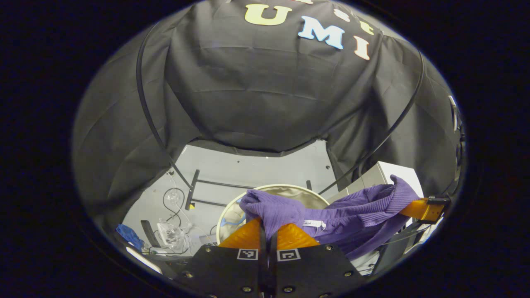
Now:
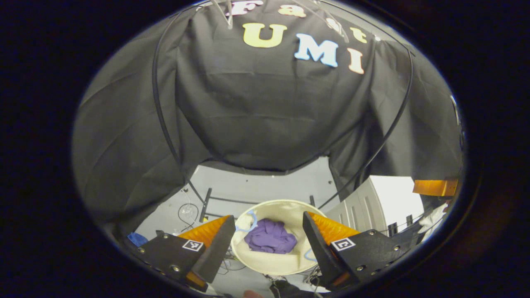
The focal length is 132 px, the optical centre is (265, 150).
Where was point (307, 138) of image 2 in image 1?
[306, 118]
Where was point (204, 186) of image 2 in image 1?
[192, 167]
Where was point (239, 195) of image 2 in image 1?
[230, 178]
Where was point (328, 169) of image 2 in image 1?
[326, 153]
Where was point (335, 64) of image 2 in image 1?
[340, 47]
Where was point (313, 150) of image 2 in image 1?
[311, 131]
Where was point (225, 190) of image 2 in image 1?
[214, 172]
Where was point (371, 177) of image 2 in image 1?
[379, 162]
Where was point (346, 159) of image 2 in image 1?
[345, 144]
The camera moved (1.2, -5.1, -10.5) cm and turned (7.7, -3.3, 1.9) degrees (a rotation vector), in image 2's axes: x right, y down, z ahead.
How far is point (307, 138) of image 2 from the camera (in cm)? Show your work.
Same point in image 1: (306, 118)
Lens distortion: too large to triangulate
Depth by eye ≈ 114.6 cm
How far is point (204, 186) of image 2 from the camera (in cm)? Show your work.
Same point in image 1: (192, 167)
Lens distortion: too large to triangulate
Depth by eye ≈ 98.8 cm
